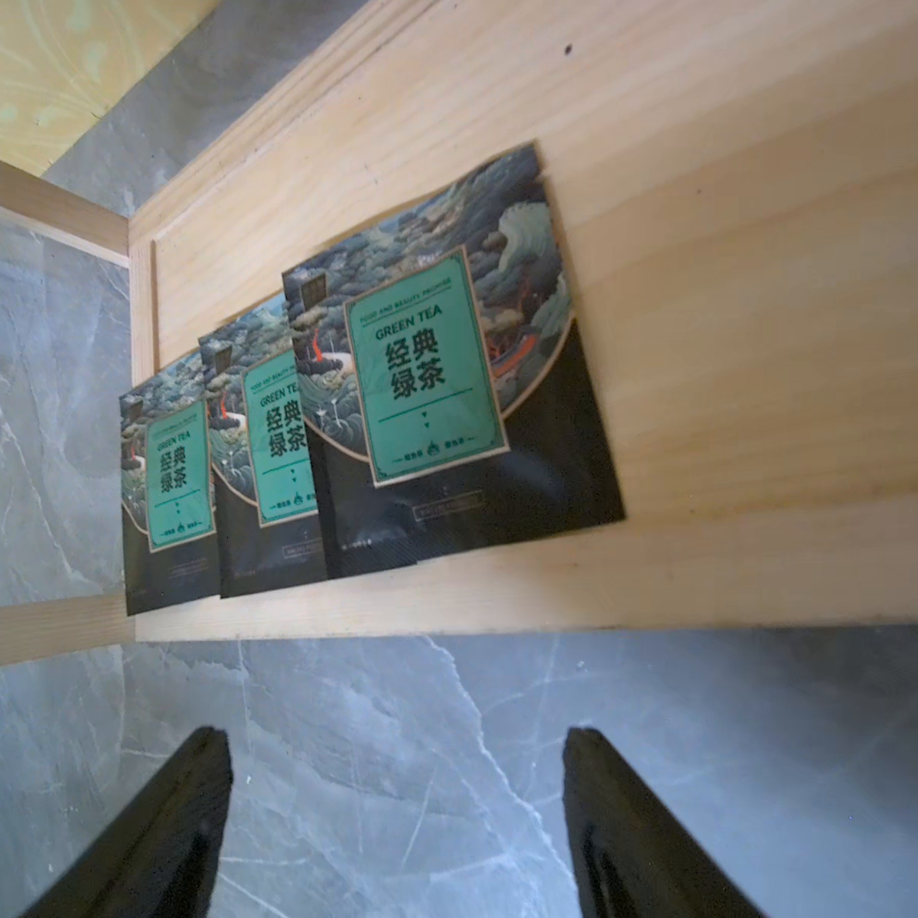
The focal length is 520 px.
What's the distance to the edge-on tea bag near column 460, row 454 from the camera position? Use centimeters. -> 13.1 centimeters
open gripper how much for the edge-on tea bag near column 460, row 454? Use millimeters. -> 81 millimeters
